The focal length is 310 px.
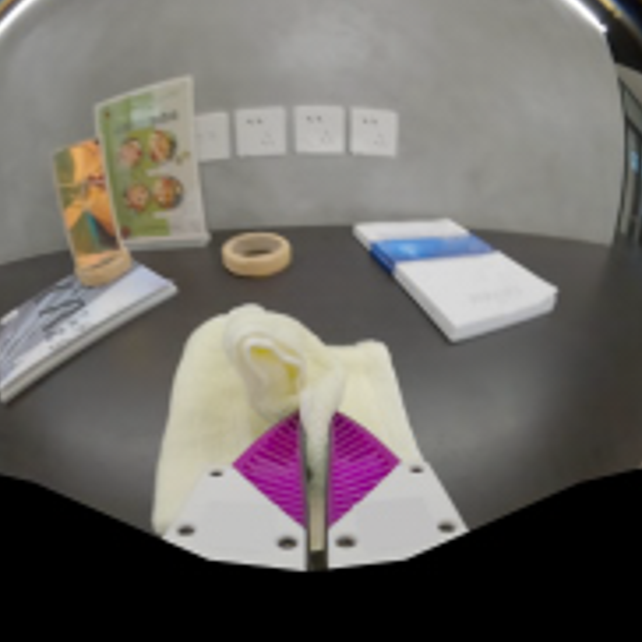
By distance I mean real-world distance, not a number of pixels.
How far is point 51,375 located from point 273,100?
1.782 ft

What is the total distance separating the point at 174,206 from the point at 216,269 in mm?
166

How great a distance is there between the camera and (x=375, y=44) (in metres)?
0.38

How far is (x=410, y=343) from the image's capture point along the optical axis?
12.37 inches

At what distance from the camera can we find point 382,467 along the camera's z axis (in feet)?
0.34

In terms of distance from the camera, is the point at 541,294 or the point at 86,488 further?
the point at 541,294

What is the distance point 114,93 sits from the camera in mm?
362

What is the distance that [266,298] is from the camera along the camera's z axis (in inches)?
15.06

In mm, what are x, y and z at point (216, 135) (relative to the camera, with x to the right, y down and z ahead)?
(-184, -327, 456)

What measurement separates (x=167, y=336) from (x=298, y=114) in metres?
0.42

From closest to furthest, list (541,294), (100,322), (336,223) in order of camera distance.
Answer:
(100,322) < (541,294) < (336,223)

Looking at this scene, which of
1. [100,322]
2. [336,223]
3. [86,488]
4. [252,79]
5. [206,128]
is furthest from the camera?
[336,223]

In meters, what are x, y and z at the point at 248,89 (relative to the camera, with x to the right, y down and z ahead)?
(-0.123, -0.400, 0.416)

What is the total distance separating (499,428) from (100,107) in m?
0.74

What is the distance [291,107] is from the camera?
1.456ft

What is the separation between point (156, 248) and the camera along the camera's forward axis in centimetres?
51.5

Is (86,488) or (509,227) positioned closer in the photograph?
(86,488)

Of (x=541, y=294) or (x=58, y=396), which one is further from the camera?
(x=541, y=294)

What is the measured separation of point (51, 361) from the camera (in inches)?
10.02

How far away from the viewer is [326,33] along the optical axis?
362 mm

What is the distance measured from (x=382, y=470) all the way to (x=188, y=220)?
52.6 centimetres

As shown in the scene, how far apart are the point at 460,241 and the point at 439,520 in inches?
19.86

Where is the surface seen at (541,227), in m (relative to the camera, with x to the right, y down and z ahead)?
(0.578, -0.224, 0.619)
